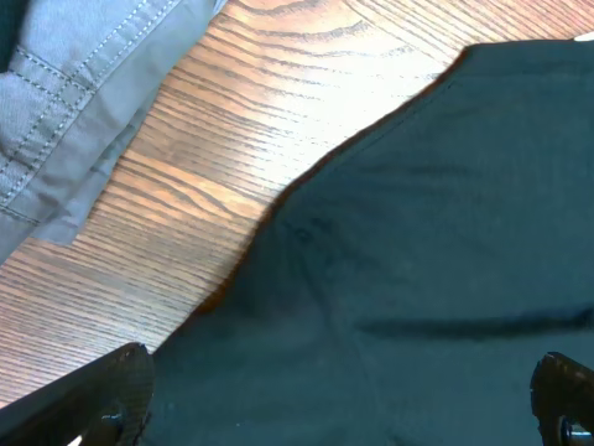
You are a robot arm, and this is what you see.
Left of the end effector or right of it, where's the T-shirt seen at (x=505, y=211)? right
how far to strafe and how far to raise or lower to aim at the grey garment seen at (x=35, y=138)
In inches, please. left: 4.8 inches; up: 1.3 inches
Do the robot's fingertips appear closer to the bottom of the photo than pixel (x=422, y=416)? no
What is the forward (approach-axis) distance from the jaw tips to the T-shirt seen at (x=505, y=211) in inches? ~7.2 inches
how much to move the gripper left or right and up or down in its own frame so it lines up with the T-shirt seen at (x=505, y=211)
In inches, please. right: 4.4 inches; down: 1.7 inches
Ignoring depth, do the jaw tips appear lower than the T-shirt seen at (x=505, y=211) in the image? yes
